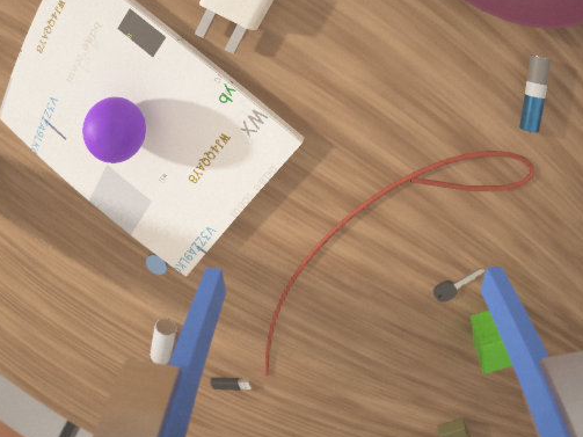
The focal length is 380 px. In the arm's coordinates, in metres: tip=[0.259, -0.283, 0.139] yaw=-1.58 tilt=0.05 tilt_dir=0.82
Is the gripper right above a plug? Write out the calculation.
Plug: at (233, 6)
Spot straight below the gripper: (350, 149)
Offset right in the picture ~ -0.069 m
Offset up in the picture ~ 0.093 m
Picture right, in the arm's axes = (cos(yaw), sin(yaw)) = (cos(-1.58), sin(-1.58)) = (-0.009, -1.000)
Picture up, in the arm's axes = (-sin(yaw), cos(yaw)) = (1.000, -0.009)
Move = offset right * picture right + offset up * picture up = -0.069 * (-0.009, -1.000) + 0.093 * (1.000, -0.009) = (0.094, 0.068) m
Target = tip + move = (0.259, -0.283) + (0.094, 0.068) = (0.353, -0.215) m
Distance to move = sqrt(0.094**2 + 0.068**2) = 0.116 m
Lined up (within 0.02 m)? 0.116 >= 0.02, so no
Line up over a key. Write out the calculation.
Key: at (451, 288)
Spot straight below the gripper: (350, 149)
Offset right in the picture ~ 0.086 m
Offset up in the picture ~ -0.112 m
Picture right, in the arm's axes = (cos(yaw), sin(yaw)) = (cos(-1.58), sin(-1.58)) = (-0.009, -1.000)
Picture up, in the arm's axes = (-sin(yaw), cos(yaw)) = (1.000, -0.009)
Move = offset right * picture right + offset up * picture up = 0.086 * (-0.009, -1.000) + (-0.112) * (1.000, -0.009) = (-0.113, -0.085) m
Target = tip + move = (0.259, -0.283) + (-0.113, -0.085) = (0.146, -0.368) m
Distance to move = sqrt((-0.113)**2 + (-0.085)**2) = 0.141 m
Lined up before the move (within 0.02 m)? 0.141 >= 0.02, so no
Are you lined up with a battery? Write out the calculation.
Battery: at (534, 94)
Spot straight below the gripper: (350, 149)
Offset right in the picture ~ 0.118 m
Offset up in the picture ~ 0.048 m
Picture right, in the arm's axes = (cos(yaw), sin(yaw)) = (cos(-1.58), sin(-1.58)) = (-0.009, -1.000)
Picture up, in the arm's axes = (-sin(yaw), cos(yaw)) = (1.000, -0.009)
Move = offset right * picture right + offset up * picture up = 0.118 * (-0.009, -1.000) + 0.048 * (1.000, -0.009) = (0.047, -0.118) m
Target = tip + move = (0.259, -0.283) + (0.047, -0.118) = (0.306, -0.401) m
Distance to move = sqrt(0.047**2 + (-0.118)**2) = 0.127 m
Lined up (within 0.02 m)? 0.127 >= 0.02, so no
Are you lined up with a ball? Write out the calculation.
Ball: at (114, 130)
Spot straight below the gripper: (350, 149)
Offset right in the picture ~ -0.139 m
Offset up in the picture ~ 0.030 m
Picture right, in the arm's axes = (cos(yaw), sin(yaw)) = (cos(-1.58), sin(-1.58)) = (-0.009, -1.000)
Picture up, in the arm's axes = (-sin(yaw), cos(yaw)) = (1.000, -0.009)
Move = offset right * picture right + offset up * picture up = -0.139 * (-0.009, -1.000) + 0.030 * (1.000, -0.009) = (0.031, 0.139) m
Target = tip + move = (0.259, -0.283) + (0.031, 0.139) = (0.290, -0.144) m
Distance to move = sqrt(0.031**2 + 0.139**2) = 0.142 m
Lined up (within 0.02 m)? 0.142 >= 0.02, so no
